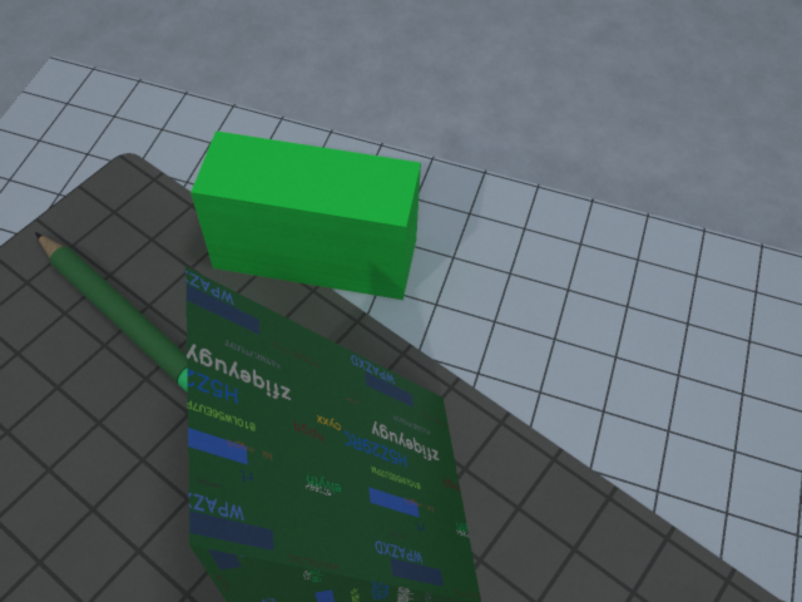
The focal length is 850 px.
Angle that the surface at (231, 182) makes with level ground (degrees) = 0
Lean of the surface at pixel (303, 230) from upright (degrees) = 0
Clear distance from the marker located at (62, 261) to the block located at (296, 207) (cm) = 4.2
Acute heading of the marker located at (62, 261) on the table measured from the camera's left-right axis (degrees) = 42
